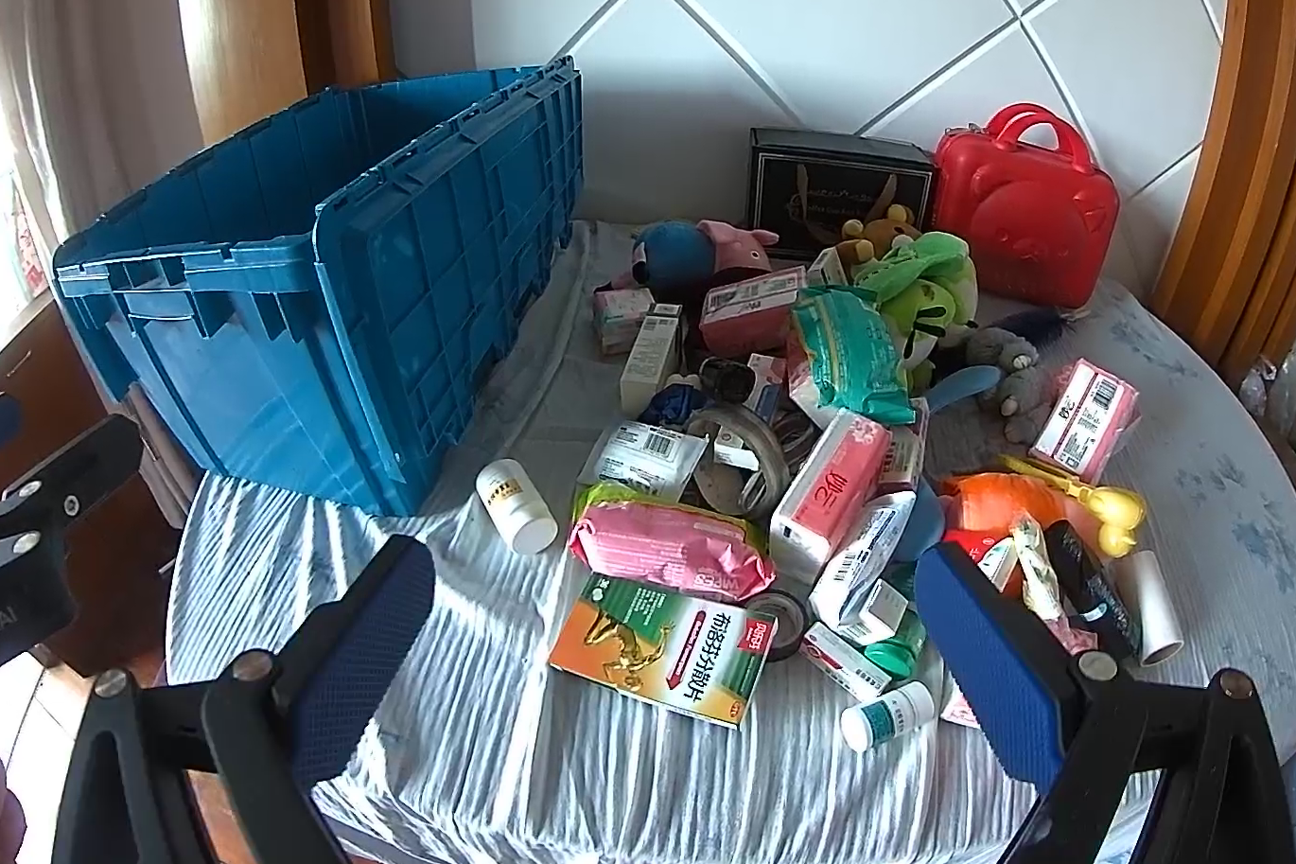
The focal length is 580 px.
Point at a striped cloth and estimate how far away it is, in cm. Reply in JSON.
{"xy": [624, 796], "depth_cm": 30.8}
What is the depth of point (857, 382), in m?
0.449
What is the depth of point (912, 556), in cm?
39.8
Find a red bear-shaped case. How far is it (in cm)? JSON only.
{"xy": [1022, 209], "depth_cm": 69.6}
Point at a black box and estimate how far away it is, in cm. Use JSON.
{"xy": [837, 190], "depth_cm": 79.7}
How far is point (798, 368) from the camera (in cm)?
50.2
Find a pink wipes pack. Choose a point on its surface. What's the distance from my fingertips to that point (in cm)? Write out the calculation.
Where the fingertips would meet: at (674, 536), depth ≈ 12.9 cm
Pink wipes pack: at (672, 540), depth ≈ 39.1 cm
Forward = object depth - fingertip depth = 39.1 - 12.9 = 26.2 cm
Right of the fingertips ≈ 0.1 cm
Down from the fingertips ≈ 7.7 cm
Straight-line distance = √(forward² + right² + down²) = √(26.2² + 0.1² + 7.7²) = 27.3 cm
